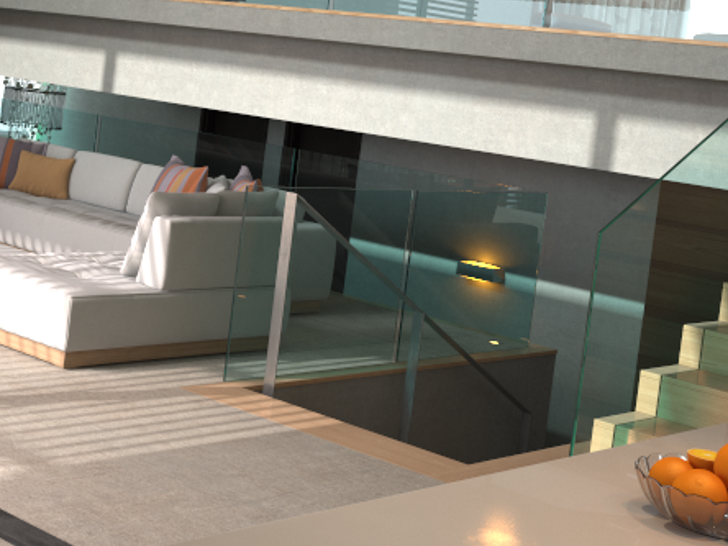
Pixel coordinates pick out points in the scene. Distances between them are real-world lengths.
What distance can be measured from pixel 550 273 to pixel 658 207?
480 centimetres

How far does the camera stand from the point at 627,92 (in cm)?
830

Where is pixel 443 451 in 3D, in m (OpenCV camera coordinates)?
(0.45, 1.03, 8.62)

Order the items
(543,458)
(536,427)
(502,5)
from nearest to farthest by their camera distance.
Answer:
(543,458) → (502,5) → (536,427)

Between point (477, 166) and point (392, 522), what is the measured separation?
28.6 ft

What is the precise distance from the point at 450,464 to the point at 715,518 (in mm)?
3818

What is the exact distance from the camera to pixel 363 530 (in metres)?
2.32

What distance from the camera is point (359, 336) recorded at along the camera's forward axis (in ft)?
26.2

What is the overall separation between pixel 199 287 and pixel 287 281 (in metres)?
0.48

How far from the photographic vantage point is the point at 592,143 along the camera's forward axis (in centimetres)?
845

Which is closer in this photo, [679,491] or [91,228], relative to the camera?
[679,491]

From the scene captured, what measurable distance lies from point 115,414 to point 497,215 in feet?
10.7

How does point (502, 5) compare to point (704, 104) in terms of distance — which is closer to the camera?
point (704, 104)

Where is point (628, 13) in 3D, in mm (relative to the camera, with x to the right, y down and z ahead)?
(1479, -1453, 8171)

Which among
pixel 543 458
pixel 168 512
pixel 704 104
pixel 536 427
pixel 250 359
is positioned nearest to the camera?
pixel 168 512

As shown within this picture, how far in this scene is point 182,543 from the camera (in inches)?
84.1

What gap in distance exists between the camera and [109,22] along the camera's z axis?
437 inches

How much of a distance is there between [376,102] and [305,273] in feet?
7.29

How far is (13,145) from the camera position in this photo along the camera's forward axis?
35.5 ft

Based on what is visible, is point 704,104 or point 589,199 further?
point 589,199

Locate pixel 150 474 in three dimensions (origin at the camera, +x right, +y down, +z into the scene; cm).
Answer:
(-81, 76, 553)

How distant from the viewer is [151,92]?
10.8 meters

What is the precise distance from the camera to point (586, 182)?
1040cm
